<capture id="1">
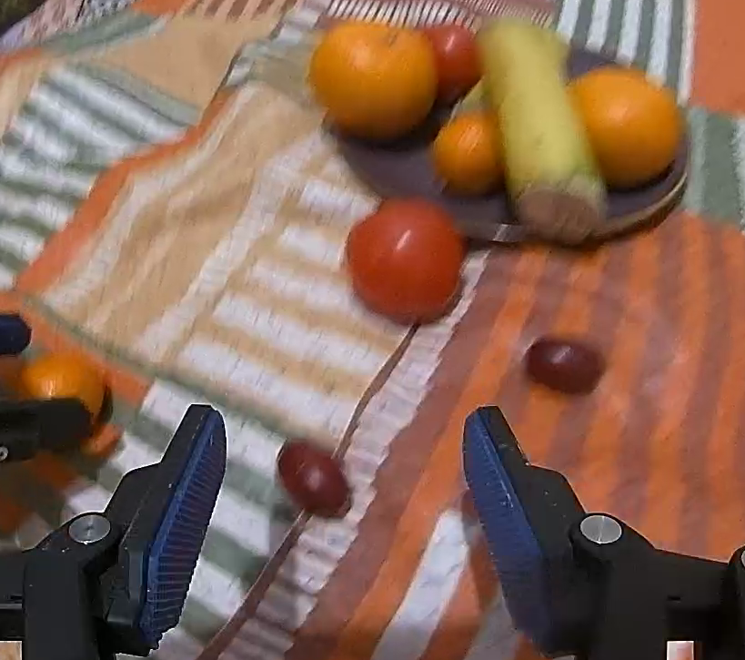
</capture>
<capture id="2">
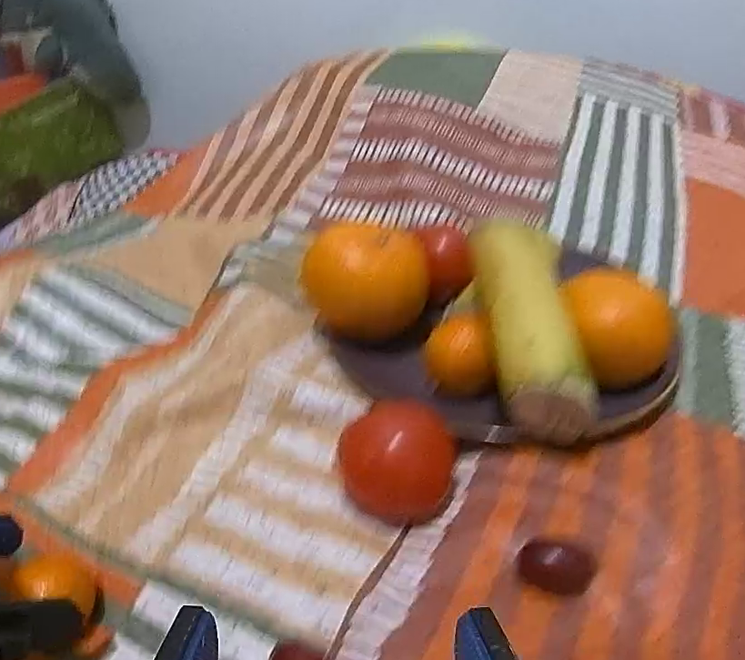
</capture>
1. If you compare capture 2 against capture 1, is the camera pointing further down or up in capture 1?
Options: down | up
down
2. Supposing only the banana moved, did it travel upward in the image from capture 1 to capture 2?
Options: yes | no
no
